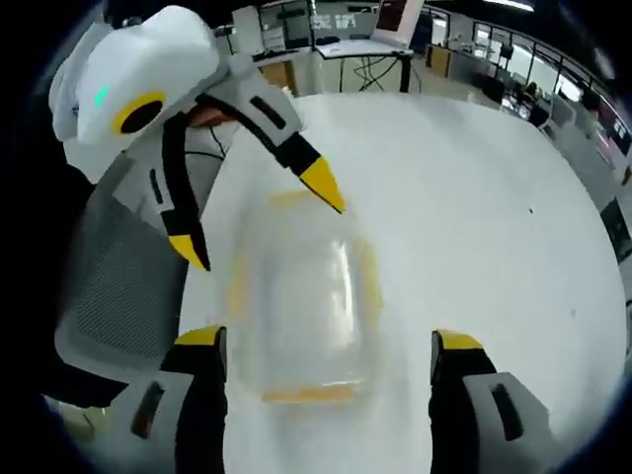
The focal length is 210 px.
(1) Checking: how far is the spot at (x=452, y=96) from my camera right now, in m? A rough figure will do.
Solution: Somewhere near 2.32 m.
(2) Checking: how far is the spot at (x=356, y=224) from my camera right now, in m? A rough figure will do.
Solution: Somewhere near 0.27 m.
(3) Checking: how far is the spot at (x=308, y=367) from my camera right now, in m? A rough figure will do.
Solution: Somewhere near 0.18 m.
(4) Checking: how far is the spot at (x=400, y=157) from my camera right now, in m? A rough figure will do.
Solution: Somewhere near 0.33 m.
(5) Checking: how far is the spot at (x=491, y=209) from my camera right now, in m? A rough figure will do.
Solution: Somewhere near 0.26 m.
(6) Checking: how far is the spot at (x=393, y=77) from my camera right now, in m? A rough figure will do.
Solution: Somewhere near 1.77 m.
